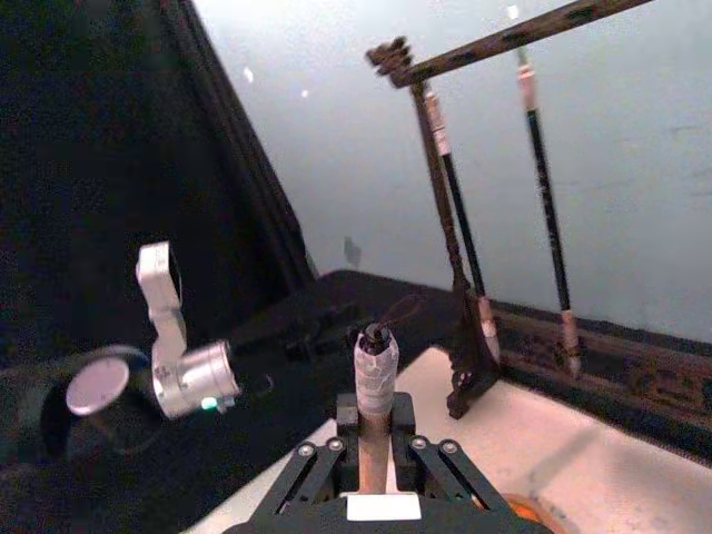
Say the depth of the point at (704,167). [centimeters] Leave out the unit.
37.5
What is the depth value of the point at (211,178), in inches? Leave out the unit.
38.4
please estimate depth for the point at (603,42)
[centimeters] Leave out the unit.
38.7
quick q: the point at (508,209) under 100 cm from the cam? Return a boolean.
True
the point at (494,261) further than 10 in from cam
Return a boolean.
True
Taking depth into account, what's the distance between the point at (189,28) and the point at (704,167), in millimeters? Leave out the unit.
945
